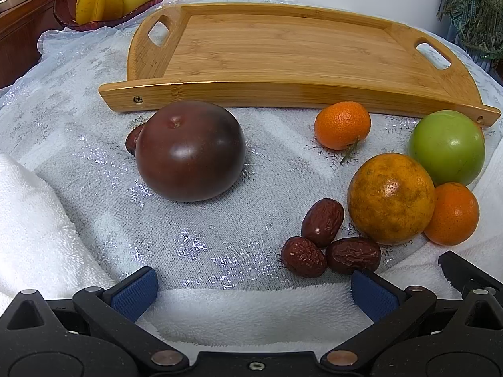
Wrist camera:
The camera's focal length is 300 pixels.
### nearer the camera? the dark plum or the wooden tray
the dark plum

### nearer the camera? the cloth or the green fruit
the green fruit

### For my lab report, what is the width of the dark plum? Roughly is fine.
64 mm

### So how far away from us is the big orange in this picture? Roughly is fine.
143 mm

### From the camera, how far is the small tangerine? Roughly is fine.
149 mm

